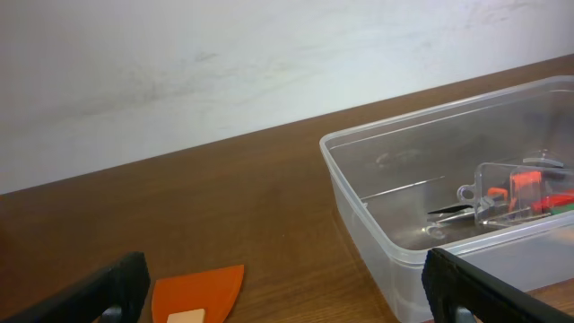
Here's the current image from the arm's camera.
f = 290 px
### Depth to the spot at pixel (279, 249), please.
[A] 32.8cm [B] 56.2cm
A

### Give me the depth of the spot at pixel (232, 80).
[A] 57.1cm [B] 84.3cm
A

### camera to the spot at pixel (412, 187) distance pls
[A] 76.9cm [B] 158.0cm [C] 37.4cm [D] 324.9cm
C

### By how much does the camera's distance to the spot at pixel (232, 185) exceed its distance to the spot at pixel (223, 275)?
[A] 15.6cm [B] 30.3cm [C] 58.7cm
A

